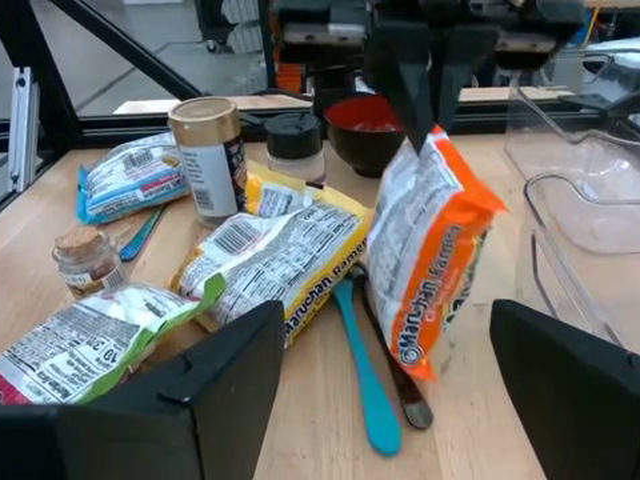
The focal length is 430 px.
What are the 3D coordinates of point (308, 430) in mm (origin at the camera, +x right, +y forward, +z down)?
(-6, 253, 112)

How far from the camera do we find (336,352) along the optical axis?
297 millimetres

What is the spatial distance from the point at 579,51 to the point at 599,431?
0.564 meters

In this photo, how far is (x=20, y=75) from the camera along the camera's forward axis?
0.536 m

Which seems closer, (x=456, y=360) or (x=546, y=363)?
(x=546, y=363)

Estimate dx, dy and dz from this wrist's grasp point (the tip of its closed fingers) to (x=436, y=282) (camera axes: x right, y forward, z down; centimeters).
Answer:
(3.9, 9.7, 0.1)

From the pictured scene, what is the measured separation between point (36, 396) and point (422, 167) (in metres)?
0.215

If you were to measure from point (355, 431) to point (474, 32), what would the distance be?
24.0 centimetres

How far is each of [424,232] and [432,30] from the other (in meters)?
0.130

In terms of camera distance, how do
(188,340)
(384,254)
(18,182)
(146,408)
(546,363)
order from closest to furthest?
(146,408), (546,363), (384,254), (188,340), (18,182)

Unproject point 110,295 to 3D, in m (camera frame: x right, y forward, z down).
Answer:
(-0.128, 0.270, 0.034)

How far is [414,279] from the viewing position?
0.683 feet

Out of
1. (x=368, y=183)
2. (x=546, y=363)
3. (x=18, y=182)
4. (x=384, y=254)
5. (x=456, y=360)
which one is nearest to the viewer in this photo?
(x=546, y=363)

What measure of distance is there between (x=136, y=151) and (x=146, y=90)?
318.5 cm

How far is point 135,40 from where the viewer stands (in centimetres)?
52.5

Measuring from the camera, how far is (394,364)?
279 millimetres

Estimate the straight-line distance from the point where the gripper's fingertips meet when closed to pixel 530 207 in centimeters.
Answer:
17.2

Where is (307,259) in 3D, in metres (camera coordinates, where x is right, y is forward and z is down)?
(-0.008, 0.299, 0.013)

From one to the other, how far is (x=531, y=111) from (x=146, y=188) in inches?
15.90

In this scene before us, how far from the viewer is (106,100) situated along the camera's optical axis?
10.779ft

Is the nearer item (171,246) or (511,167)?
(171,246)

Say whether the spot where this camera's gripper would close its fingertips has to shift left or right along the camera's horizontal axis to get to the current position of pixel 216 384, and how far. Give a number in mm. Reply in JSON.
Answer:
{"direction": "left", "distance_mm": 33}

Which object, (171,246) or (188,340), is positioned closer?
(188,340)

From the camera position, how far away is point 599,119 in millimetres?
539

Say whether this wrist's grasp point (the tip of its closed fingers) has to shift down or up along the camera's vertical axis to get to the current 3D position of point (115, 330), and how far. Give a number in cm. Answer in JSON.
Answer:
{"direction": "down", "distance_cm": 2.9}

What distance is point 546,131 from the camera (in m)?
0.405

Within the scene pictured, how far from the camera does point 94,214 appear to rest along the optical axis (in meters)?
0.434
